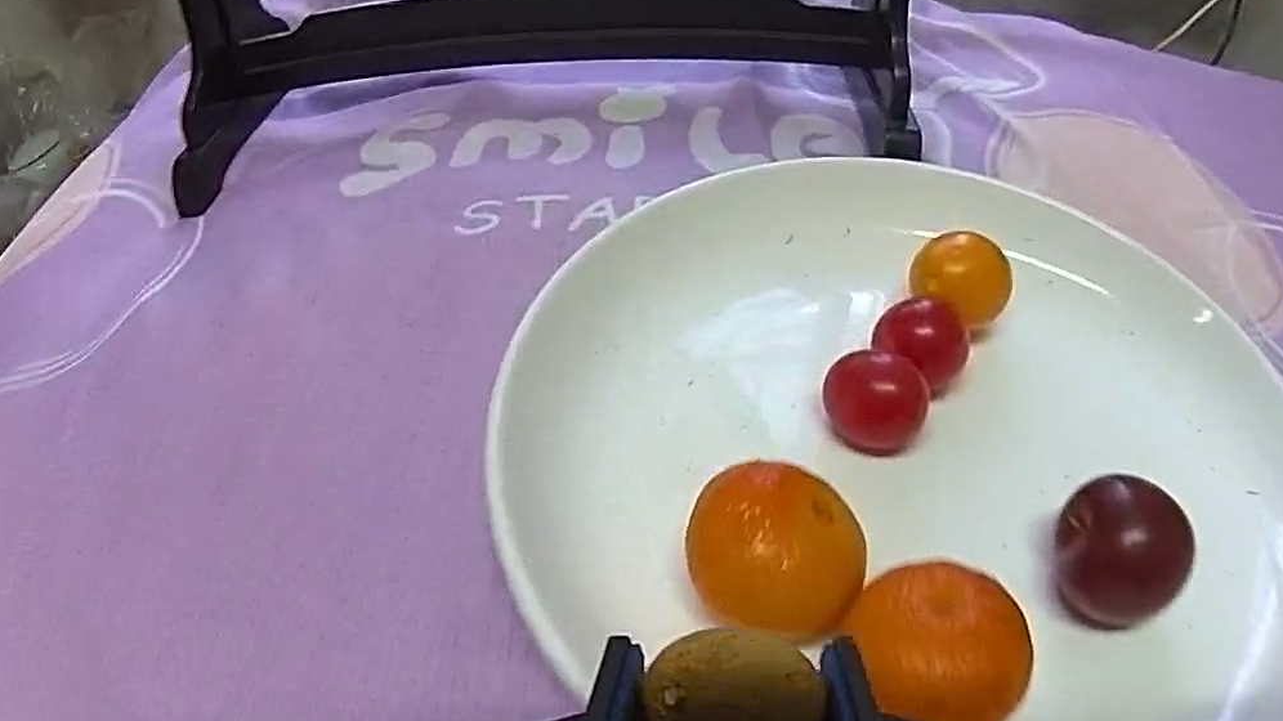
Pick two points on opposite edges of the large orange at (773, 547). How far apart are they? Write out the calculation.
True size ≈ 4.1 cm
Edge pixels: (687, 528), (865, 567)
Size in the image = √((865 - 687)² + (567 - 528)²) = 182 px
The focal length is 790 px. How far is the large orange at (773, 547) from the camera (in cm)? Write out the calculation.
Depth = focal length × true size / size in the image = 790 × 4.1 / 182 = 17.8 cm
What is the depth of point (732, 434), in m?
0.23
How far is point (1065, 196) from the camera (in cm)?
32.7
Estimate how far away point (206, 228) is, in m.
0.30
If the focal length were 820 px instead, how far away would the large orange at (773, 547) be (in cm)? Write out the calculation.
Depth = focal length × true size / size in the image = 820 × 4.1 / 182 = 18.5 cm
